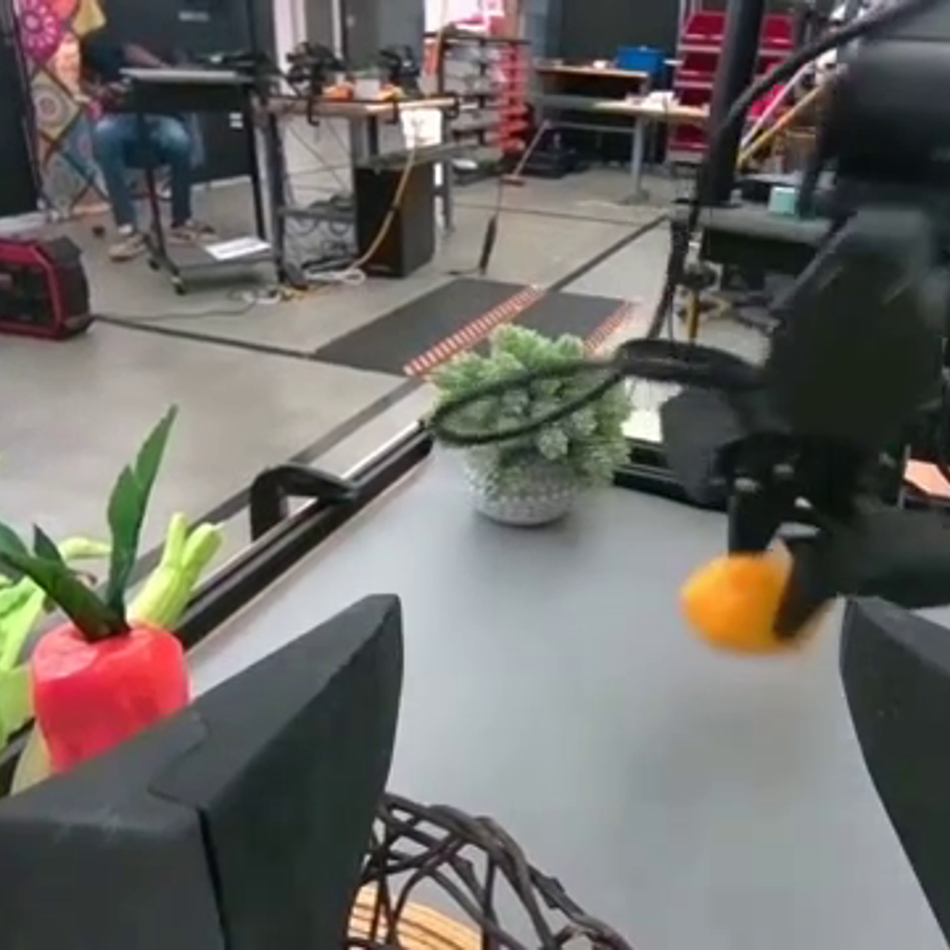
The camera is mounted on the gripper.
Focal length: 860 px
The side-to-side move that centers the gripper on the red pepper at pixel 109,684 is thirteen centimetres left.
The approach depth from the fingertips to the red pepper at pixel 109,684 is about ten centimetres.
